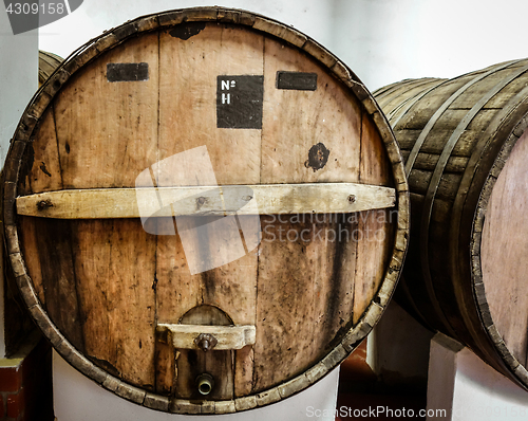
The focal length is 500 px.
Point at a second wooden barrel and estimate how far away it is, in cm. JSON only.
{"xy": [206, 211], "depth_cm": 167.2}
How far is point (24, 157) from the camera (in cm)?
166.8
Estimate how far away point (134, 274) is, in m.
1.757
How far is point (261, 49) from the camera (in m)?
1.681
